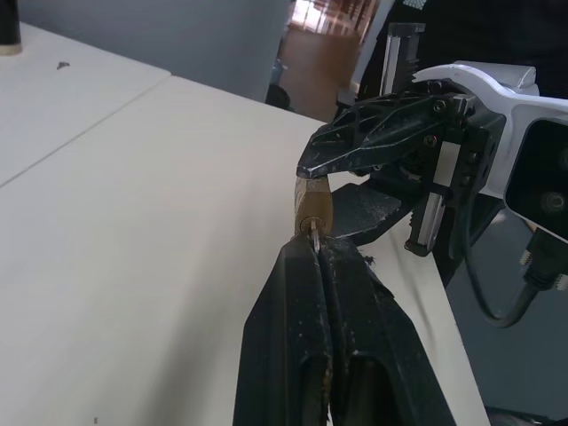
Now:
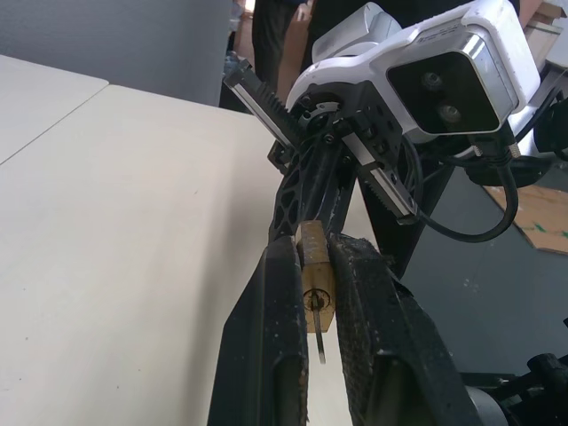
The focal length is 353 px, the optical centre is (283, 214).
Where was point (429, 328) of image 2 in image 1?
on the gripper
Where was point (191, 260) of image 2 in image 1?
[249, 244]
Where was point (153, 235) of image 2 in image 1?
[214, 217]
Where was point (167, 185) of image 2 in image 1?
[225, 171]
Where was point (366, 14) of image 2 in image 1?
moved
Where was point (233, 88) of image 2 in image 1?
moved
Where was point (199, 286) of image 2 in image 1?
[257, 269]
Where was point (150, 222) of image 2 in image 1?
[210, 204]
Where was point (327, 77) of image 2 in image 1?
moved
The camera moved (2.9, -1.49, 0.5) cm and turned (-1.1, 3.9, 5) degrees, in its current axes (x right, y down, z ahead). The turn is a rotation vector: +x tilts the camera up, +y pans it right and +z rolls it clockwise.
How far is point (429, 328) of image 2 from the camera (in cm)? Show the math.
Same point in image 1: it moves with the camera, so can't triangulate
Estimated depth ≈ 6.3 cm
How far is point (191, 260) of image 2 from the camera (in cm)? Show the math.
Same point in image 1: (249, 244)
Lens distortion: small
With the camera's turn undone = (249, 244) rotated by (1.1, -3.9, -5) degrees = (227, 241)
Parallax in x = 227 - 191 = 36 px
Pixels from centre = 227 - 283 = -56 px
Depth = (focal length × move right - pixels from centre × move ahead) / parallax = (353 × 2.9 - (-56) × 0.5) / 36 = (1023.7 - (-28)) / 36 = 1051.7 / 36 = 29.2 cm
